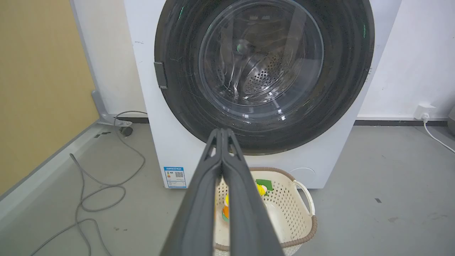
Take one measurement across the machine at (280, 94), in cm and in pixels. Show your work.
Physical span ≈ 60.5 cm
Opposite edges: (143, 94), (365, 94)
Span in pixels = 365 − 143 = 222 px
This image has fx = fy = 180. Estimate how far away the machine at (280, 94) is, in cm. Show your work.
Distance = focal length × physical span ÷ span in pixels = 180 × 60.5 ÷ 222 = 49.1 cm
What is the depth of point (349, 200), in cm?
65.7
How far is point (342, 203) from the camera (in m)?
0.643
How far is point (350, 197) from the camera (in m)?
0.667
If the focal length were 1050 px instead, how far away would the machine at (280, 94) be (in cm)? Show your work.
Distance = focal length × physical span ÷ span in pixels = 1050 × 60.5 ÷ 222 = 286.1 cm
